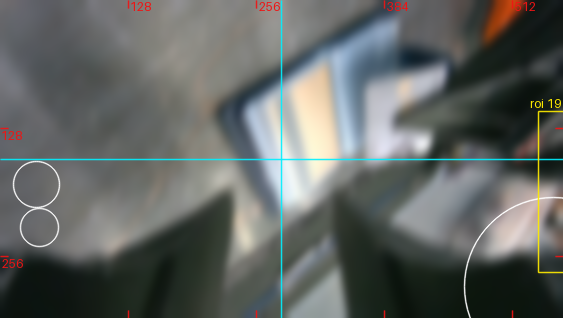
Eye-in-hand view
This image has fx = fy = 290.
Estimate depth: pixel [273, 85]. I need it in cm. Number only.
17.0
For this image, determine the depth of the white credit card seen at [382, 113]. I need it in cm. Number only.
19.9
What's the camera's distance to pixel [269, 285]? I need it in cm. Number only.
27.3
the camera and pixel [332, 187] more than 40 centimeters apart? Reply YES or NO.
NO
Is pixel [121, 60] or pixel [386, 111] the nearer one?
pixel [121, 60]
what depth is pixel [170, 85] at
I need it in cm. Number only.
14.0
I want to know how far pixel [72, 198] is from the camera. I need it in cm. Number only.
13.3
